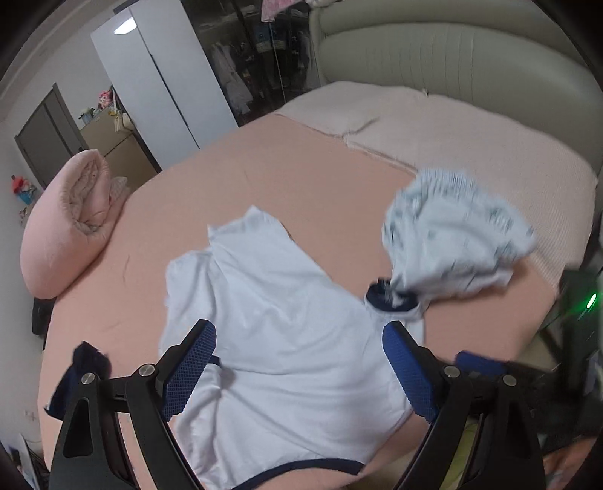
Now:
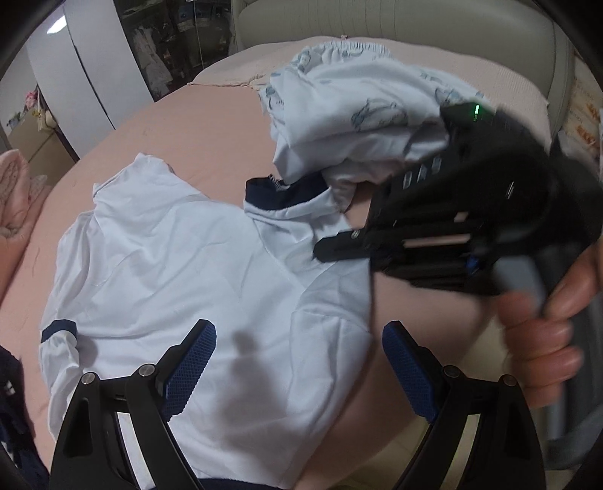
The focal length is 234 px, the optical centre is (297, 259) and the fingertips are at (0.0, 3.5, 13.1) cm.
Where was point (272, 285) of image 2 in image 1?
[379, 358]
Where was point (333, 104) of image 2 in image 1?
[435, 264]
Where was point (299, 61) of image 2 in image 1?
[413, 202]
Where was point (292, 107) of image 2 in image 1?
[410, 256]
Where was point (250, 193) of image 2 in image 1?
[371, 296]
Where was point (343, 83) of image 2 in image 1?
[443, 239]
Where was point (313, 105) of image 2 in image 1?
[423, 260]
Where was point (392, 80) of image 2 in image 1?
[472, 237]
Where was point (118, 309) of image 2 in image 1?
[262, 353]
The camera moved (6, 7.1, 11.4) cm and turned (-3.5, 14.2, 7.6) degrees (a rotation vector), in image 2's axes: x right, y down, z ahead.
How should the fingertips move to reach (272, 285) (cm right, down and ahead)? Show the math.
Match in image 1: (379, 358)
Lens distortion: too large to triangulate
Depth ≈ 14.7 cm
Right of the camera = (x - centre x) × depth / focal length = (272 - 297) × 14.7 / 234 = -1.6 cm
Down from the camera = (y - centre y) × depth / focal length = (285 - 259) × 14.7 / 234 = 1.6 cm
From the fingertips = (right, down, depth) - fingertips = (-1.6, 1.6, 14.7) - (0.0, 3.5, 13.1) = (-1.6, -1.9, 1.6) cm
Is that point where the fingertips would close? no
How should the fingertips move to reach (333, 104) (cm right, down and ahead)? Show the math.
Match in image 1: (435, 264)
Lens distortion: too large to triangulate
Depth ≈ 12.0 cm
Right of the camera ≈ 2.2 cm
Down from the camera ≈ -9.6 cm
From the fingertips = (right, down, depth) - fingertips = (2.2, -9.6, 12.0) - (0.0, 3.5, 13.1) = (2.2, -13.1, -1.1) cm
Is that point where the fingertips would close? no
